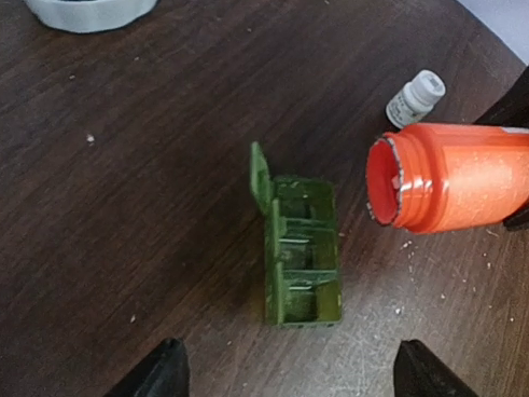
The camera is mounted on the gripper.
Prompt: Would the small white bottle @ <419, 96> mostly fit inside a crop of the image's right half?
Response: Yes

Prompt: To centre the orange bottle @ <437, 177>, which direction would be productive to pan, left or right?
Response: Right

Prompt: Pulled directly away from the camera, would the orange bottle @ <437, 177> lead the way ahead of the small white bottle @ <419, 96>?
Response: No

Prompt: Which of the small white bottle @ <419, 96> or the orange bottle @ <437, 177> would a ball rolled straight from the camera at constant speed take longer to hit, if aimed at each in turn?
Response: The small white bottle

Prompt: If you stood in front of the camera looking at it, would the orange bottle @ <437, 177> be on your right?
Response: No

